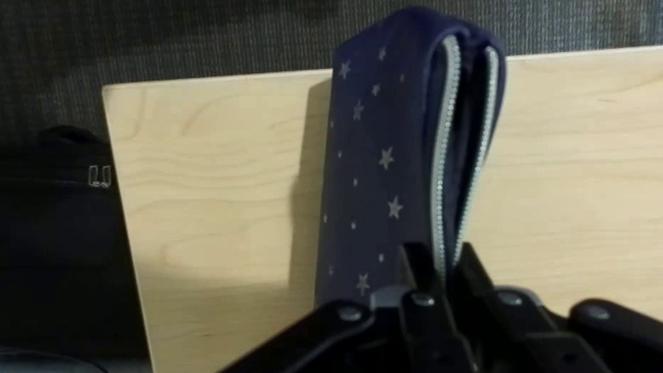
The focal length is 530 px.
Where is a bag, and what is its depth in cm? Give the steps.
Position in the image: (22, 258)
Endpoints: (1, 148), (38, 349)
Apparent size = √((38 − 1)² + (349 − 148)²) = 204 px
Physical size ≈ 33.3 cm
Distance = focal length × physical size / apparent size = 530 × 33.3 / 204 = 86.5 cm
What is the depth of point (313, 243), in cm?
31.3
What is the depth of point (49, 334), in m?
0.87
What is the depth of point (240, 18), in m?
1.00
